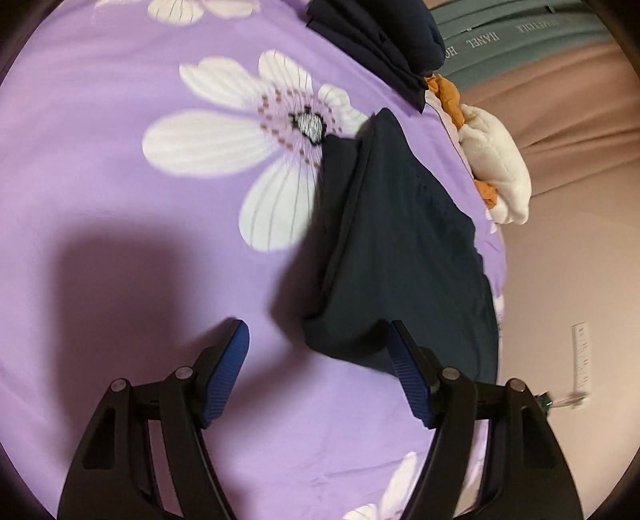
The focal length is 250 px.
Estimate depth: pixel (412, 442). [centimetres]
17.8 cm.
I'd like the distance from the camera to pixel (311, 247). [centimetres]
17.3 cm.
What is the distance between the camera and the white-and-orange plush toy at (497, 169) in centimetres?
58.6 cm.
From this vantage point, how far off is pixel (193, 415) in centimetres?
5.7 cm.
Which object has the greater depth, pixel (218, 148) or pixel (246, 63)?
Pixel (246, 63).
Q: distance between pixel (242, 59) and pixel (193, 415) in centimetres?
26.6 cm.
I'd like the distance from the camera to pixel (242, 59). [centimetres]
16.7 cm.
